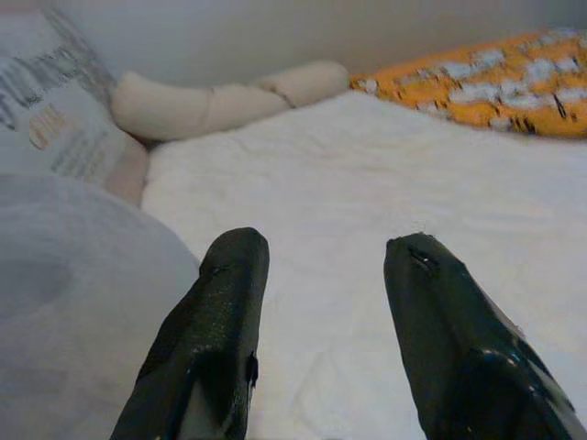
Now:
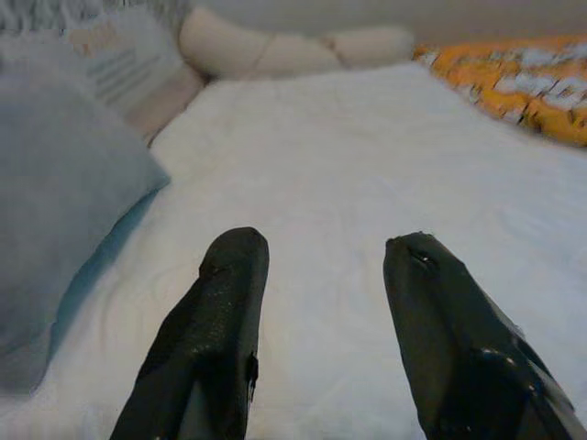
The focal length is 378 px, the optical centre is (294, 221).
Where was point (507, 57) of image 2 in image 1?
[436, 72]
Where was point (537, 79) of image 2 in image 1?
[481, 87]
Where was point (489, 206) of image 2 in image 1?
[556, 210]
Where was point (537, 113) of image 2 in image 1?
[525, 115]
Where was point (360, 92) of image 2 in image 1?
[329, 128]
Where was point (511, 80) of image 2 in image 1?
[460, 91]
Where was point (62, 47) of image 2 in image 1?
[21, 143]
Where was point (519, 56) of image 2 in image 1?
[444, 70]
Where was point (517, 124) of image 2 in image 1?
[508, 129]
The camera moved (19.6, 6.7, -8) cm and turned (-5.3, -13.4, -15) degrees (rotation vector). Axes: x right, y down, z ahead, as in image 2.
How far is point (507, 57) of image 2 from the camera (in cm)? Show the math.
Same point in image 1: (436, 72)
Lens distortion: small
With the camera's turn undone = (436, 72) rotated by (5.3, 13.4, 15) degrees = (605, 68)
Shift in x = 605 - 507 = 98 px
Pixels from centre = 605 - 294 = 311 px
Depth = (focal length * move right - pixels from centre * move ahead) / shift = (378 * 19.6 - 311 * (-8)) / 98 = (7408.8 - (-2488)) / 98 = 9896.8 / 98 = 101.0 cm
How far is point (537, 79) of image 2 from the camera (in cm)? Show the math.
Same point in image 1: (481, 87)
Lens distortion: small
With the camera's turn undone = (481, 87) rotated by (5.3, 13.4, 15) degrees = (660, 97)
Shift in x = 660 - 537 = 123 px
Pixels from centre = 660 - 294 = 366 px
Depth = (focal length * move right - pixels from centre * move ahead) / shift = (378 * 19.6 - 366 * (-8)) / 123 = (7408.8 - (-2928)) / 123 = 10336.8 / 123 = 84.0 cm
